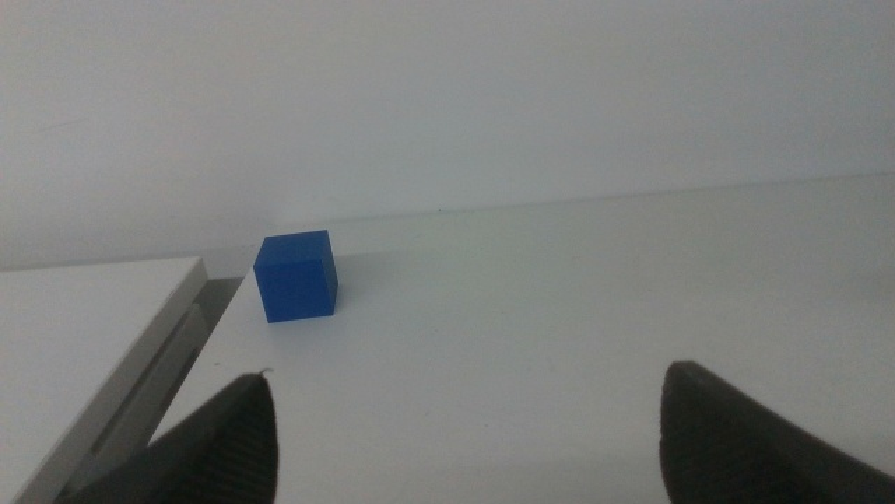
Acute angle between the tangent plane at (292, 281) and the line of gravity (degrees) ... 3°
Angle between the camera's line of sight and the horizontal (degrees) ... 28°
